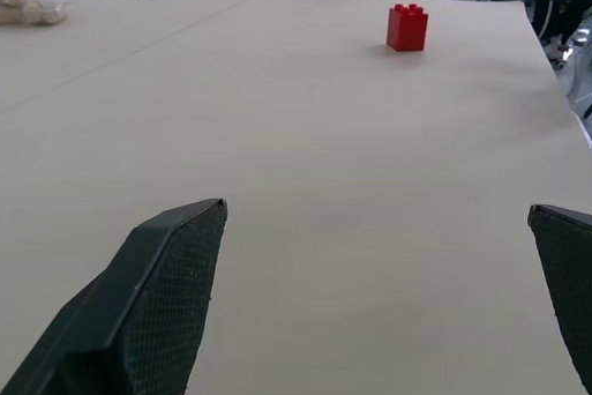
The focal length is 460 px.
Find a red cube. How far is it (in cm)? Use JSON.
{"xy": [407, 20], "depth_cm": 44.5}
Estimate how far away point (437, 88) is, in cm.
37.2
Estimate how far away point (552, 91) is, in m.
0.36
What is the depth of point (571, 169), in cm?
26.7
